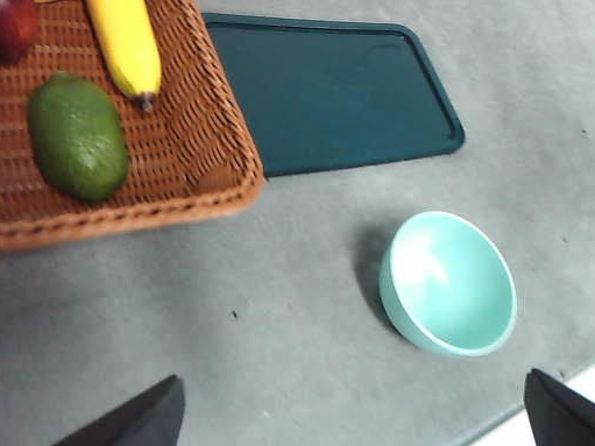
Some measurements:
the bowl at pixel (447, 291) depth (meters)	0.477
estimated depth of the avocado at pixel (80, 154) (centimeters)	31.6
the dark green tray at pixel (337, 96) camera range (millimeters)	509
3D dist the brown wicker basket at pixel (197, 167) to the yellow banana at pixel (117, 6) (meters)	0.123
